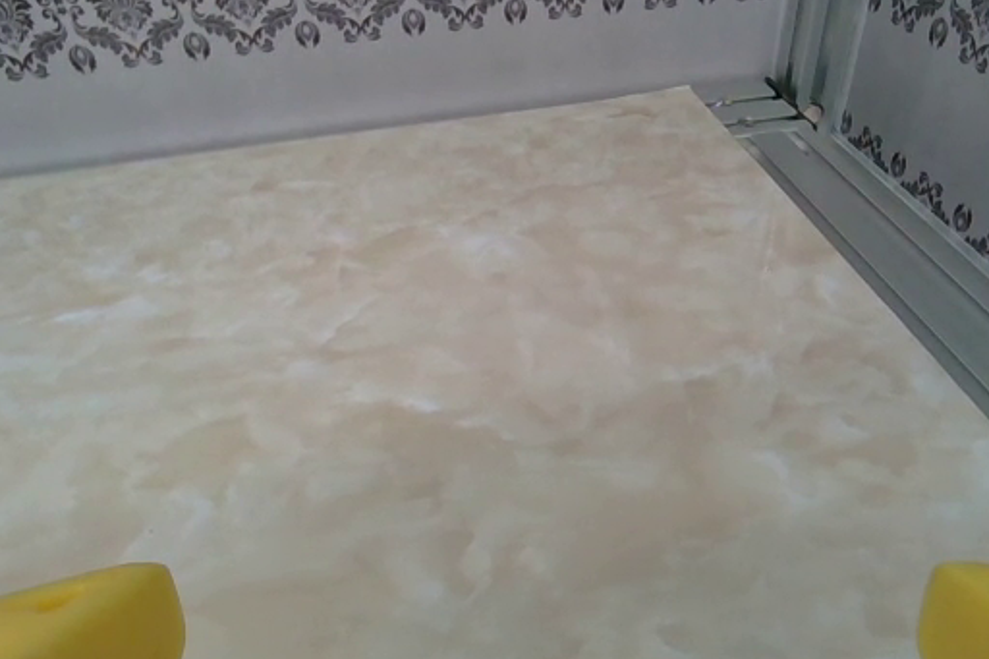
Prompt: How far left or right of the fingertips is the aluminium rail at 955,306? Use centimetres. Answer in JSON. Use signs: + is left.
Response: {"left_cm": -16.4}

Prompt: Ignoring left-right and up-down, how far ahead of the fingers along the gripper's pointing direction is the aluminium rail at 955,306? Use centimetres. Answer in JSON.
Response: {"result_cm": 20.7}

